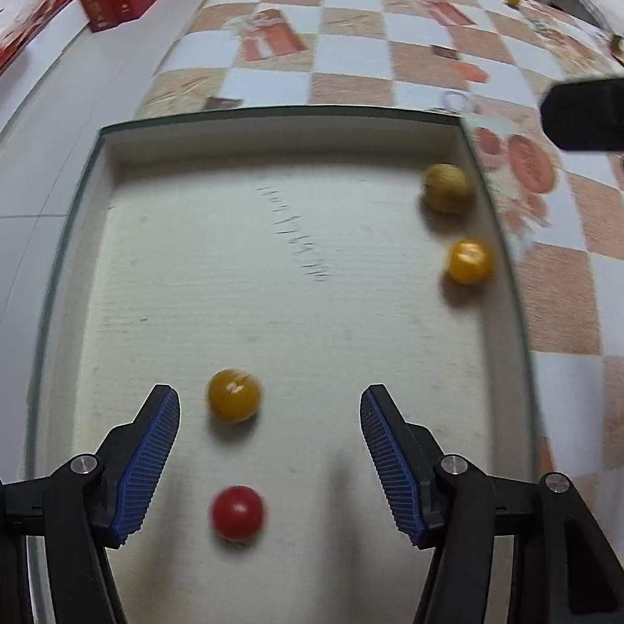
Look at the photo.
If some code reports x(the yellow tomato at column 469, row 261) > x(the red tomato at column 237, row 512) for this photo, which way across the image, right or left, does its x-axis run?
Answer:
right
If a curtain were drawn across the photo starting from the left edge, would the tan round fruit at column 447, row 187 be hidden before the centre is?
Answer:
no
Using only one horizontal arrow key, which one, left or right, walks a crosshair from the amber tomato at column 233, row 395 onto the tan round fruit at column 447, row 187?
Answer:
right
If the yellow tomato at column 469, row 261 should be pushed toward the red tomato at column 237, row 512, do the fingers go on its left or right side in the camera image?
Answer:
right
